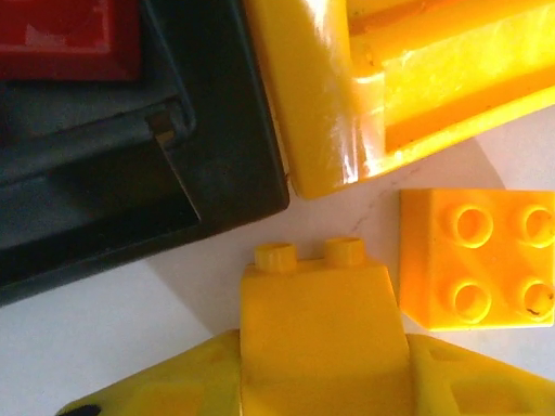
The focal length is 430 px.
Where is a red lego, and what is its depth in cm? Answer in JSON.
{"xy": [56, 2], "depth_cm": 7.2}
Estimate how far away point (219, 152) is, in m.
0.059
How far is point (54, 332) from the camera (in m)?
0.097
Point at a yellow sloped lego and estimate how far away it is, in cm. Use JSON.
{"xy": [326, 381], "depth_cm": 7.6}
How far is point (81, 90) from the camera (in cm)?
9.2
